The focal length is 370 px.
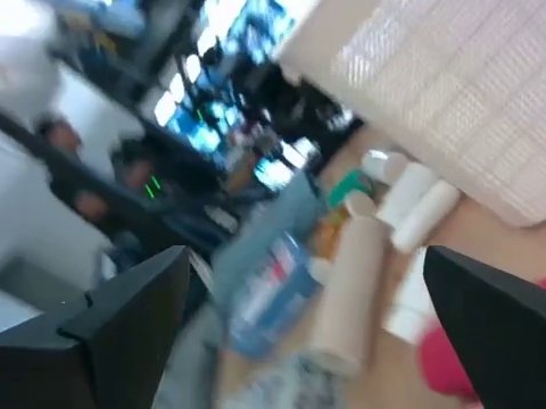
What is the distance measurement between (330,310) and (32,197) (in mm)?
4117

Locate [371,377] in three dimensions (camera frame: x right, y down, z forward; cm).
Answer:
(8.1, 14.3, 30.1)

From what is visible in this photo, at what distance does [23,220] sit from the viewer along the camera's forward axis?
370.9cm

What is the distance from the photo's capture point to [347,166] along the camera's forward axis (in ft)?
2.10

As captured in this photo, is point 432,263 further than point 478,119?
No

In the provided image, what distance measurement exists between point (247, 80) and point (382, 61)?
415 millimetres

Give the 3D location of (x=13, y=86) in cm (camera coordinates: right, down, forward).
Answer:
(-198.8, -90.2, 287.5)

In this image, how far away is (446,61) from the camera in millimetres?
194

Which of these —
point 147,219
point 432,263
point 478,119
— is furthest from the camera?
point 147,219

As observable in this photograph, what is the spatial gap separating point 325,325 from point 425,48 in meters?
0.24

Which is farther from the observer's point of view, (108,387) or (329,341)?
(329,341)

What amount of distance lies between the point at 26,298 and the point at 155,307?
457.1cm

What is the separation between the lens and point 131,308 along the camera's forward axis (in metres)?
0.07

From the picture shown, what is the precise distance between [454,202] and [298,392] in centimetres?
22.5

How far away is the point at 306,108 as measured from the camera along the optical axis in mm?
590

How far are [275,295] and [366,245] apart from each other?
0.498 ft

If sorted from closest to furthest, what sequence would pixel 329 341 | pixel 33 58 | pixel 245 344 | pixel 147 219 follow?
pixel 329 341 < pixel 245 344 < pixel 147 219 < pixel 33 58

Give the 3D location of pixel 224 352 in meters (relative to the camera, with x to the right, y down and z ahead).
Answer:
(-0.077, 0.238, 0.596)

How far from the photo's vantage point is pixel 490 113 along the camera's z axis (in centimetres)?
20.7

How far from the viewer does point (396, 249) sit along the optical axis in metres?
0.38

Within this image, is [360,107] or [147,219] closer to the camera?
[360,107]

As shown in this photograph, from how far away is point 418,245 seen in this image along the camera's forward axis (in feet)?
1.16

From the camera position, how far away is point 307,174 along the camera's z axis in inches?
28.52
